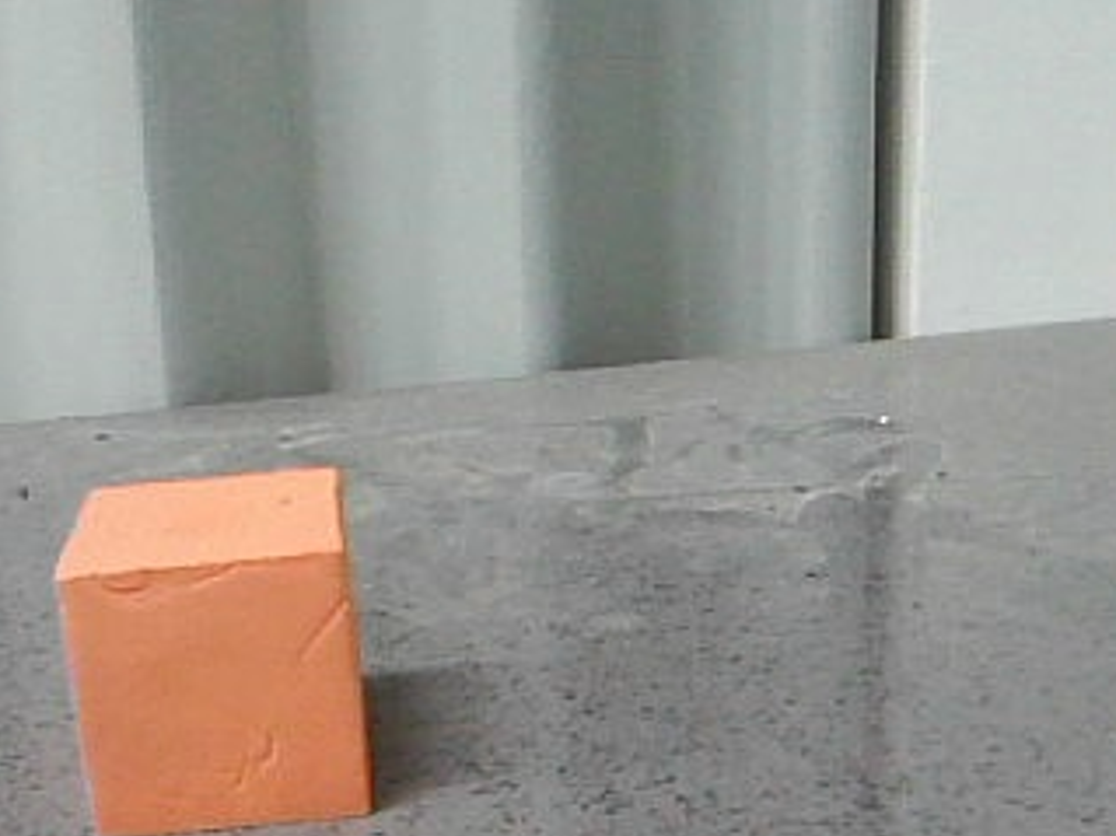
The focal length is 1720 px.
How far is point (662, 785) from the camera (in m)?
0.374
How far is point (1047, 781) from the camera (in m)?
0.360
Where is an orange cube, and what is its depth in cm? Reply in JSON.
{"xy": [208, 589], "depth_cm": 35.3}
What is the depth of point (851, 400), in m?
0.652
